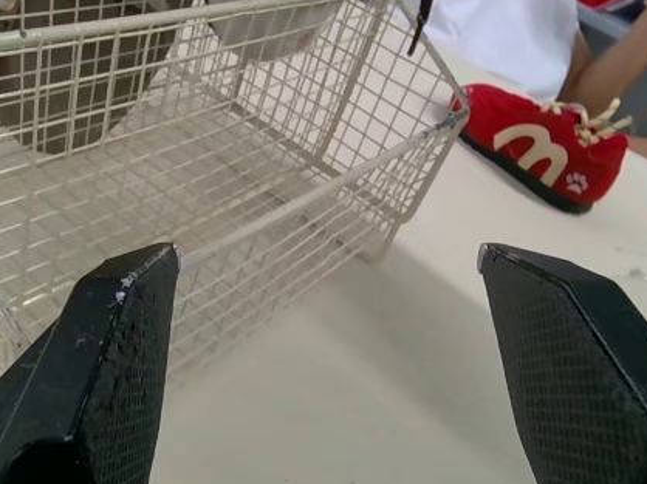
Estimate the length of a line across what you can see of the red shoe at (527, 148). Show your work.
Physical size ≈ 13.0 cm
Edges: (465, 141), (622, 160)
Size in pixels = sqrt((622 - 465)^2 + (160 - 141)^2) = 158 px
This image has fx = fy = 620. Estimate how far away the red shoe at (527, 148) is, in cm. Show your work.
Distance = focal length * physical size / size in pixels = 620 * 13.0 / 158 = 51.0 cm
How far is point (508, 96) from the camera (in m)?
0.568
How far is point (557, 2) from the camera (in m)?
1.085
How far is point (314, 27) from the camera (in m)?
0.323
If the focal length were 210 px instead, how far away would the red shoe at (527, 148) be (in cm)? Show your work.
Distance = focal length * physical size / size in pixels = 210 * 13.0 / 158 = 17.3 cm
